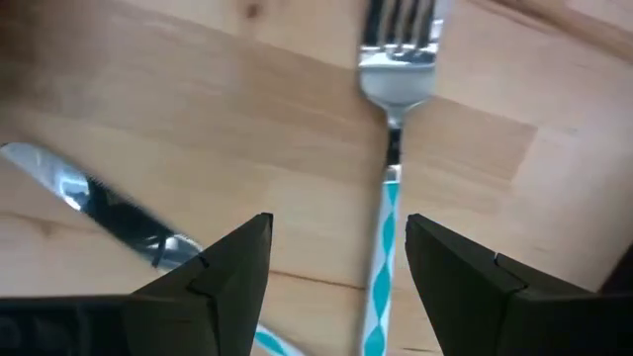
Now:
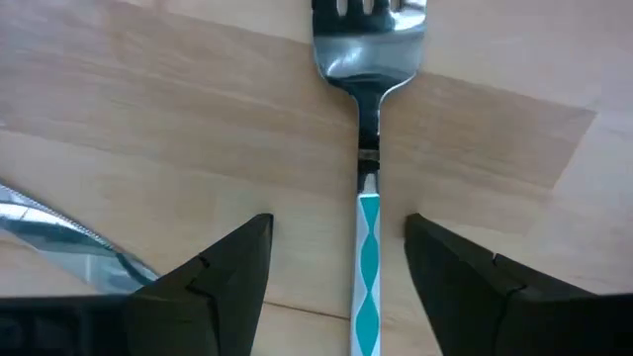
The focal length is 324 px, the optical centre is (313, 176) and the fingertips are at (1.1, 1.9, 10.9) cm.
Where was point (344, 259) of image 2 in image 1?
[364, 236]
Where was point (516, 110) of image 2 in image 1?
[489, 123]
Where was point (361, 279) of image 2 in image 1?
[381, 250]
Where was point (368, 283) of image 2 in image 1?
[386, 252]
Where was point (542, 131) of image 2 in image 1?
[504, 139]
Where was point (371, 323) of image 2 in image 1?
[385, 288]
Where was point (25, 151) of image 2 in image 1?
[98, 137]
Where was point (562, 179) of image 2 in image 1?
[517, 174]
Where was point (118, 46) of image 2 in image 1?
[208, 62]
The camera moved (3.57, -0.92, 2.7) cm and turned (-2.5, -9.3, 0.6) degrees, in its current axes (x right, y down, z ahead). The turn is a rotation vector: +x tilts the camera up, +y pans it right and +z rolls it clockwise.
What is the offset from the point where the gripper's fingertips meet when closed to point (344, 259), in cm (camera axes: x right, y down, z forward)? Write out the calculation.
In image 1: (364, 236)
Lens distortion: small
With the camera's turn undone = (364, 236) rotated by (2.5, 9.3, -0.6) degrees = (420, 223)
Disparity in x = 420 - 344 = 76 px
Pixels from centre = 420 - 313 = 107 px
Depth = (focal length × move right - pixels from centre × move ahead) / disparity = (324 × 3.57 - 107 × 2.7) / 76 = (1156.68 - 288.9) / 76 = 867.78 / 76 = 11.4 cm
Right of the camera = (x - centre x) × depth / focal length = (344 - 313) × 11.4 / 324 = 1.1 cm
Down from the camera = (y - centre y) × depth / focal length = (259 - 176) × 11.4 / 324 = 2.9 cm
Offset = (right, down, depth) - fingertips = (1.1, 2.9, 11.4) - (1.1, 1.9, 10.9) = (0.0, 1.0, 0.5) cm
Is that point where the fingertips would close? maybe
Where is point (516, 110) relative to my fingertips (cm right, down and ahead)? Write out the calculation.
In image 1: (489, 123)
Lens distortion: small
With the camera's turn undone = (489, 123) rotated by (2.5, 9.3, -0.6) degrees = (566, 99)
Disparity in x = 566 - 516 = 50 px
Pixels from centre = 566 - 313 = 253 px
Depth = (focal length × move right - pixels from centre × move ahead) / disparity = (324 × 3.57 - 253 × 2.7) / 50 = (1156.68 - 683.1) / 50 = 473.58 / 50 = 9.5 cm
Right of the camera = (x - centre x) × depth / focal length = (516 - 313) × 9.5 / 324 = 6.0 cm
Down from the camera = (y - centre y) × depth / focal length = (110 - 176) × 9.5 / 324 = -1.9 cm
Offset = (right, down, depth) - fingertips = (6.0, -1.9, 9.5) - (1.1, 1.9, 10.9) = (4.9, -3.8, -1.4) cm
Is that point where the fingertips would close? no
